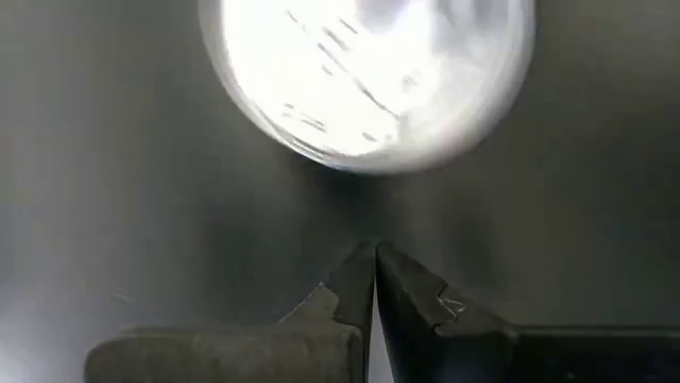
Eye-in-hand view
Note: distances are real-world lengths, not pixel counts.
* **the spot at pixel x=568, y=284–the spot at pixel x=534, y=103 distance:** 74 mm
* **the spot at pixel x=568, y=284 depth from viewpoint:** 137 mm
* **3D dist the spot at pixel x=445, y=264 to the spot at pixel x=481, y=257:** 15 mm
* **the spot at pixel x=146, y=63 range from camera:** 126 mm
